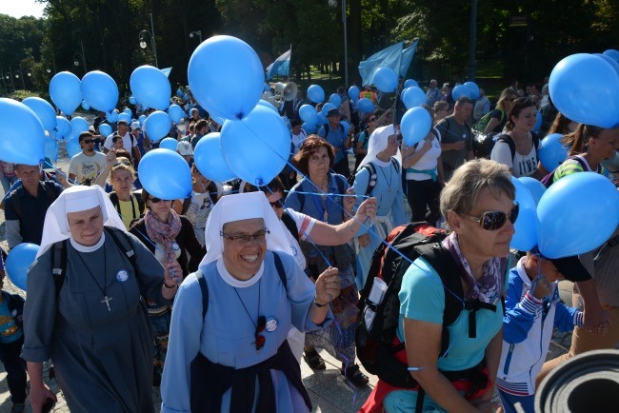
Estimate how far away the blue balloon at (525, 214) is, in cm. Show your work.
Endpoints: (521, 182), (520, 251)
Physical size: about 36.7 cm
Apparent size = sqrt((521 - 520)^2 + (251 - 182)^2) = 69 px
Focal length: about 530 px
Depth = focal length * physical size / apparent size = 530 * 36.7 / 69 = 281.9 cm
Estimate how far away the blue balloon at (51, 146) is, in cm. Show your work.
Endpoints: (51, 137), (51, 161)
Physical size: about 35.5 cm
Apparent size = 161 - 137 = 24 px
Depth = focal length * physical size / apparent size = 530 * 35.5 / 24 = 784.0 cm
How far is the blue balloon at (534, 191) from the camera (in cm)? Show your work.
Endpoints: (520, 177), (538, 203)
Physical size: about 20.5 cm
Apparent size = sqrt((538 - 520)^2 + (203 - 177)^2) = 32 px
Depth = focal length * physical size / apparent size = 530 * 20.5 / 32 = 339.5 cm
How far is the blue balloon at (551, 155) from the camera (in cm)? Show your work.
Endpoints: (552, 133), (552, 171)
Physical size: about 32.7 cm
Apparent size = 171 - 133 = 38 px
Depth = focal length * physical size / apparent size = 530 * 32.7 / 38 = 456.1 cm
